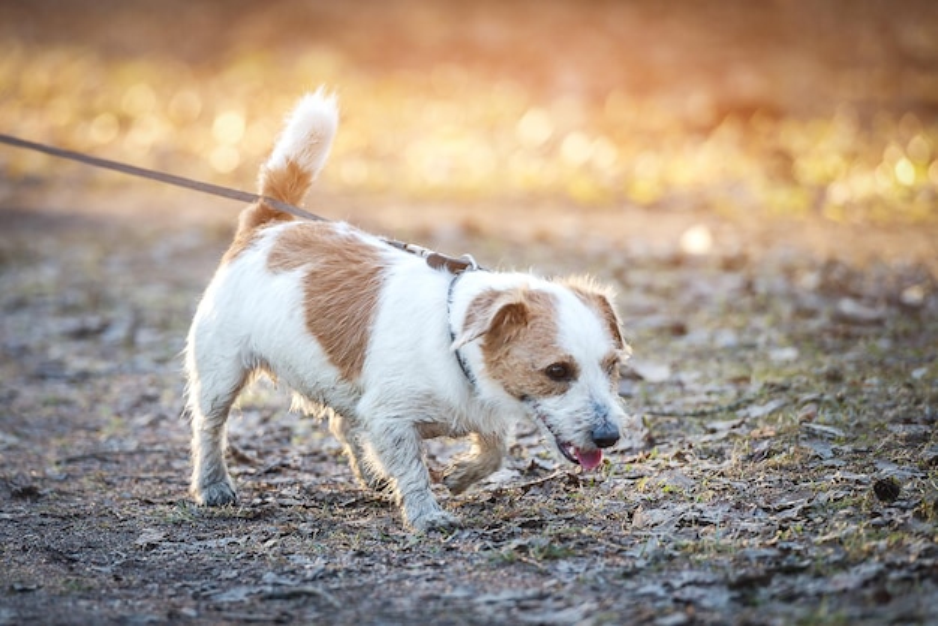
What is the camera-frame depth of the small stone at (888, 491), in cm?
436.7
